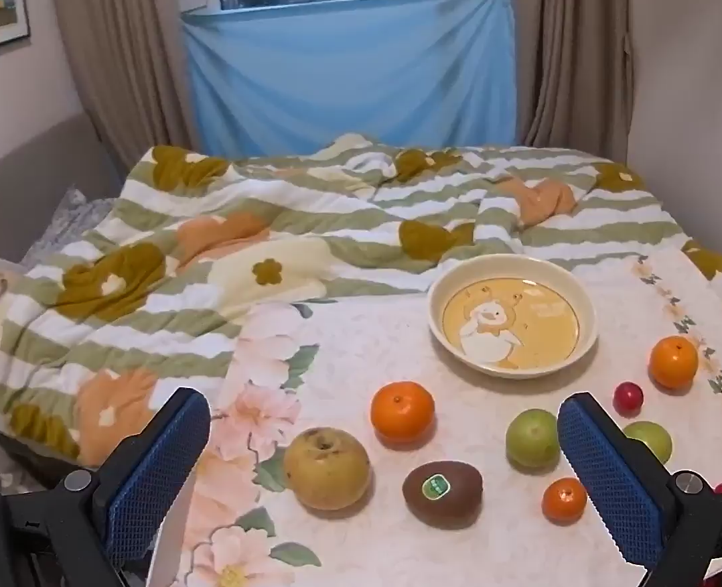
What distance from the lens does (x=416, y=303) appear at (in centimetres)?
51.9

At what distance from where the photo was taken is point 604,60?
3.868 feet

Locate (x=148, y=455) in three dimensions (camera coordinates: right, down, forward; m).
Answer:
(-0.047, 0.036, 0.078)

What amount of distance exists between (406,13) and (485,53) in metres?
0.35

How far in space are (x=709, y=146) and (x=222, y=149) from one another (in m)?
1.82

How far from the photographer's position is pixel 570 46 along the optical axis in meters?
1.17

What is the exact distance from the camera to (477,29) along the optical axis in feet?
4.34

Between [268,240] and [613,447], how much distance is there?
3.076 feet

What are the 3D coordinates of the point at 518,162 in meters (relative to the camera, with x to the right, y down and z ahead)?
(0.521, -0.434, 1.251)

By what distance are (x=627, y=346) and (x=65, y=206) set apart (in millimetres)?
1602

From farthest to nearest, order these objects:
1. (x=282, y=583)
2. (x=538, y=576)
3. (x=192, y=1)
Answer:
(x=192, y=1)
(x=282, y=583)
(x=538, y=576)

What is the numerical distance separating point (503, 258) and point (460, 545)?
360 millimetres

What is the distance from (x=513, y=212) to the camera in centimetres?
93.1

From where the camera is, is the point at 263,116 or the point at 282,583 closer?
the point at 282,583

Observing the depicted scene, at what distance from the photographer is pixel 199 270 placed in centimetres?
92.3

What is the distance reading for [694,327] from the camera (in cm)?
40.3

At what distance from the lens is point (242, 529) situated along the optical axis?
314mm

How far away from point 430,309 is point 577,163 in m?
1.09

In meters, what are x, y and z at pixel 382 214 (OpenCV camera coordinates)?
(0.052, -0.191, 0.988)

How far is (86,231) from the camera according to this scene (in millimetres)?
1012

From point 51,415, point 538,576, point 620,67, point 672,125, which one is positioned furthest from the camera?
point 620,67

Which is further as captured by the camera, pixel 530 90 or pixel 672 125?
pixel 530 90

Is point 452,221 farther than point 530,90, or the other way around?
point 530,90
